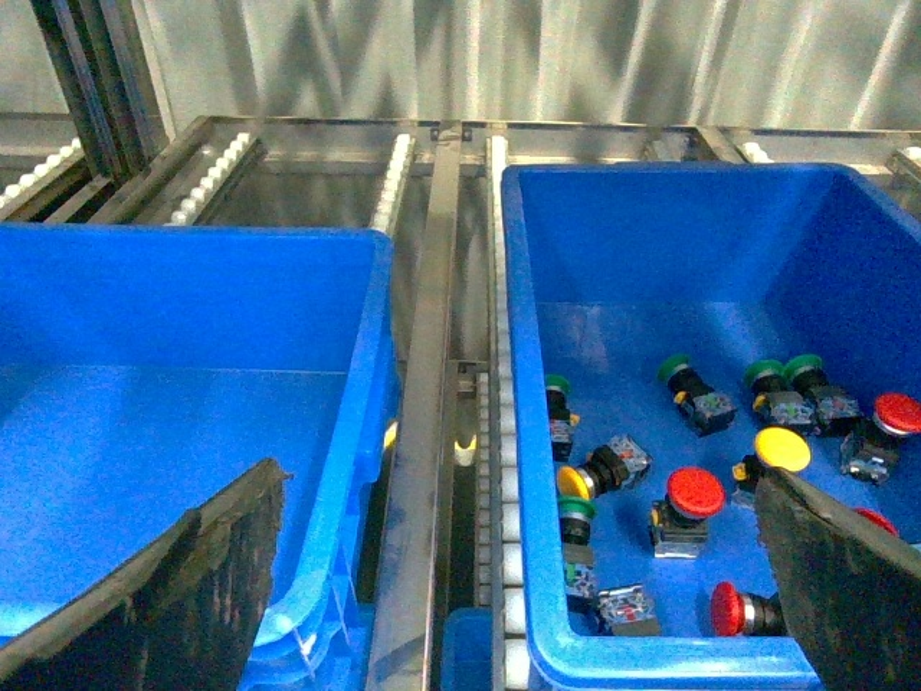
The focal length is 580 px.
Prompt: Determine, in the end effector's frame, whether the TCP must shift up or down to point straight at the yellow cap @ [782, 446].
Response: down

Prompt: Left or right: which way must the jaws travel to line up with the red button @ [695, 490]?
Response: right

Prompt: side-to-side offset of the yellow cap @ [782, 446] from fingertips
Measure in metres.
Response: 0.252m right

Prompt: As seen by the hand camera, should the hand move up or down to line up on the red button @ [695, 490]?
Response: down

